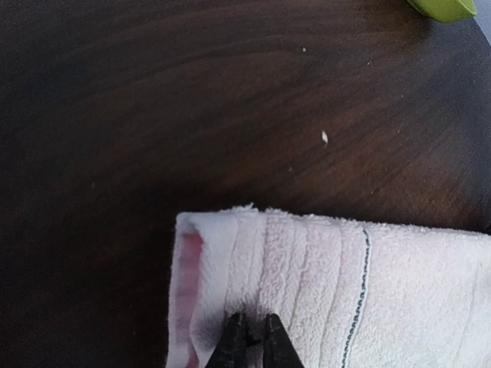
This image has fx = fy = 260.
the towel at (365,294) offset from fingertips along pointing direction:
0.018 metres
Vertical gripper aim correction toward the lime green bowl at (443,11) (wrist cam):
Up
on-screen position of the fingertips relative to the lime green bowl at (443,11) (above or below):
Below
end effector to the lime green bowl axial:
0.157 metres
